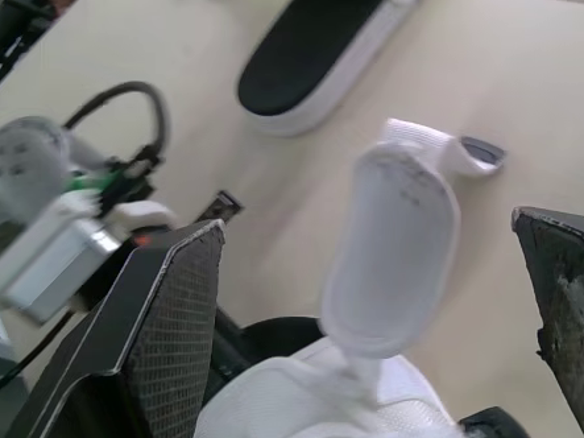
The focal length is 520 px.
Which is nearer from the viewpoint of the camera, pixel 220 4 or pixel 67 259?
pixel 67 259

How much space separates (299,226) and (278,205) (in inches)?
0.84

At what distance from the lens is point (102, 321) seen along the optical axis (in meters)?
0.069

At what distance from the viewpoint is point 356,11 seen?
0.288 m

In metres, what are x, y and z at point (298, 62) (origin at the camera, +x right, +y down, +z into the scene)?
(0.004, -0.091, 0.296)

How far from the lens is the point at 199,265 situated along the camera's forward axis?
93 mm

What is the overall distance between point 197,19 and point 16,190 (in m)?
0.228

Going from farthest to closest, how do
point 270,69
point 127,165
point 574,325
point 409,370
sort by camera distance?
point 270,69, point 127,165, point 409,370, point 574,325

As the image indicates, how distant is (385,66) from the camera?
10.43 inches

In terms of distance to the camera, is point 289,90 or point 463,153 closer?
point 463,153

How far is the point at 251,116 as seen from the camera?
0.298m

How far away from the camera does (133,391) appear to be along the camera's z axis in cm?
6.4

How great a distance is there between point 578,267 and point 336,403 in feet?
0.260

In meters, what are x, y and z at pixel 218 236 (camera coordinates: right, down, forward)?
(-0.015, 0.004, 0.109)

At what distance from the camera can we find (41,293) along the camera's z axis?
0.189 metres

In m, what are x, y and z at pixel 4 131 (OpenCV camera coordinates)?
(-0.138, -0.042, 0.255)

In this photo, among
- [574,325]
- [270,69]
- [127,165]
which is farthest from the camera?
[270,69]

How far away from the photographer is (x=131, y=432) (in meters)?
0.066

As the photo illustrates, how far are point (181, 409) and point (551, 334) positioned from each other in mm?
61

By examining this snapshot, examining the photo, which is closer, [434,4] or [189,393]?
[189,393]

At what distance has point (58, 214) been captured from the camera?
189 mm

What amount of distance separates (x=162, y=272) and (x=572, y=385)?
6.5cm

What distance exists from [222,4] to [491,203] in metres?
0.296
